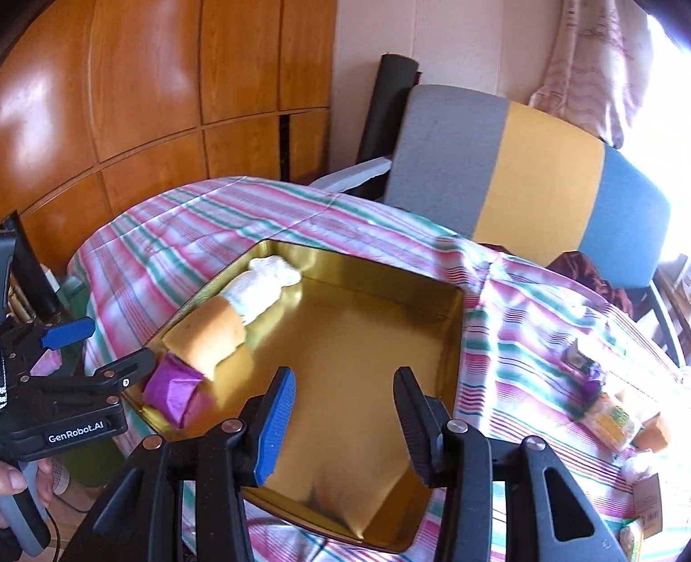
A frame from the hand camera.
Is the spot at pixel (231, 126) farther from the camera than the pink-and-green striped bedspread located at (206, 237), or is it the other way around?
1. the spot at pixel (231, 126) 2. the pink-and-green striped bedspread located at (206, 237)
1.
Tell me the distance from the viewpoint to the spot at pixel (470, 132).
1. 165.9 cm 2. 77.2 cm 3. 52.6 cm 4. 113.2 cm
2.
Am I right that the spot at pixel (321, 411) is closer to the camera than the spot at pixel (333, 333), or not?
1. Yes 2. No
1.
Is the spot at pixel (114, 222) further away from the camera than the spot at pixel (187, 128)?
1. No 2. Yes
1.
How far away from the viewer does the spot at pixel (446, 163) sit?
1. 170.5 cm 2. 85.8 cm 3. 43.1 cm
2.
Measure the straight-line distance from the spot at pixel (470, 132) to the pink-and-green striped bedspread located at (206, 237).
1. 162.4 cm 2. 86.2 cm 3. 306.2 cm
2.
